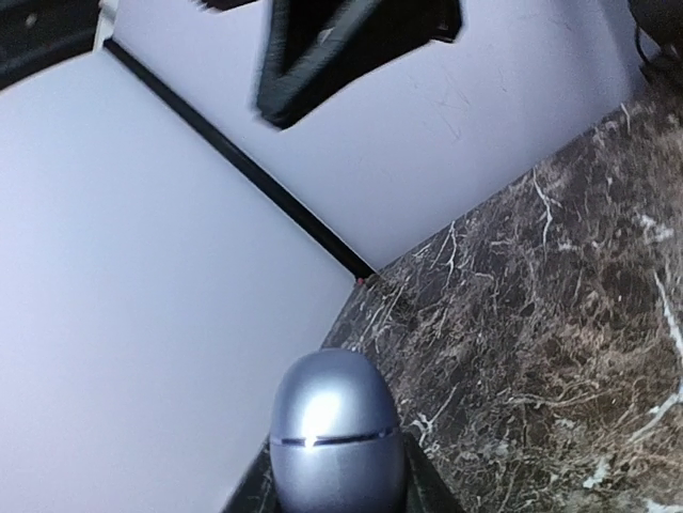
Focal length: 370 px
Give the depth of the spot at pixel (486, 374) relative to the camera. A rough figure will do.
29cm.
What is the true 3D distance from the spot at pixel (605, 374) to the spot at pixel (475, 284)? A rough figure will do.
23cm.
For the spot at pixel (158, 333) and the spot at pixel (345, 442), how much farther from the camera is the first? A rough figure will do.
52cm.
Work out how far the spot at pixel (486, 374) is from the spot at pixel (345, 442). A rough figure will do.
27cm.
Tell me the depth offset from the spot at pixel (605, 374) to the spot at pixel (475, 284). A rough figure will do.
23cm.
Quick sanity check: the spot at pixel (380, 315) more than 30cm out from the camera?
Yes.
Between the spot at pixel (380, 315) and the spot at pixel (164, 347), what's the distance? A rough figure will do.
37cm.
I want to know how far the spot at pixel (164, 347) is from the camera. A rough figure will do.
58cm.
